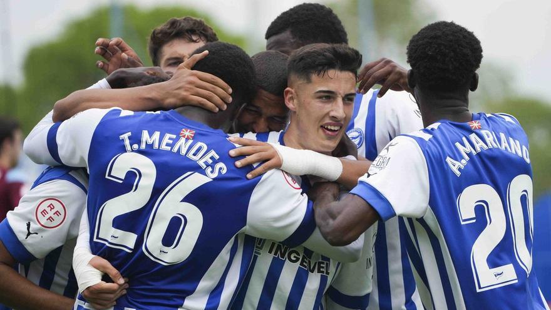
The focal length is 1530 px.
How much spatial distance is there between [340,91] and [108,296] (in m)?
1.82

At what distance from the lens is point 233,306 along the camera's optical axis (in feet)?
28.1

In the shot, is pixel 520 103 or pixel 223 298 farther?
pixel 520 103

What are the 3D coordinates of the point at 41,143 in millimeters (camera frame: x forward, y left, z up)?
(8602, 1318, 67)

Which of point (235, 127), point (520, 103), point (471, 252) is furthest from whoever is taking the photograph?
point (520, 103)

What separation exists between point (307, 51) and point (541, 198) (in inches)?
795

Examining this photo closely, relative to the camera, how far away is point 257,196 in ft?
25.7

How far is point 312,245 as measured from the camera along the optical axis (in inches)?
320

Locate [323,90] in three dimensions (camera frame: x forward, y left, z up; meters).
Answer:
(8.59, -0.27, 0.36)

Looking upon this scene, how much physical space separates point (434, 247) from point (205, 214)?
1.18 metres

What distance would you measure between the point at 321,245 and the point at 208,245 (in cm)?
64

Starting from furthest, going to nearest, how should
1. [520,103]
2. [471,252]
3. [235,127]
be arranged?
1. [520,103]
2. [235,127]
3. [471,252]

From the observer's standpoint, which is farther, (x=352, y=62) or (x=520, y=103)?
(x=520, y=103)

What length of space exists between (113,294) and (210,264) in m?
0.52

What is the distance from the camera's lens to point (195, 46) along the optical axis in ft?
37.1

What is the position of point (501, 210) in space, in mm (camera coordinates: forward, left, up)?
(7859, -1159, -283)

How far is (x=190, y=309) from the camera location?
7832 millimetres

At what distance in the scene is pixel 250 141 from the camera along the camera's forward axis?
8187 millimetres

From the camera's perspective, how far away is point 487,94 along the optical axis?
244 ft

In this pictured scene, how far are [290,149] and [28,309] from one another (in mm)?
1757

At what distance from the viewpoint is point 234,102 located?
27.9 ft

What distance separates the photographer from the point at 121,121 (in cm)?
805
